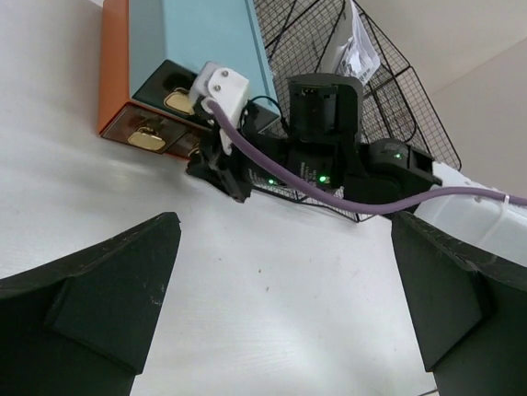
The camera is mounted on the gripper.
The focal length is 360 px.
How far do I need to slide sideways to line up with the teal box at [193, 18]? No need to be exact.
0.11 meters left

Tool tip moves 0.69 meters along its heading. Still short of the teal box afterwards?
no

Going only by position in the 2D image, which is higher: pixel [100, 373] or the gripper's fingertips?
the gripper's fingertips

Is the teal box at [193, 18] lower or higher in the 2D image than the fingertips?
higher

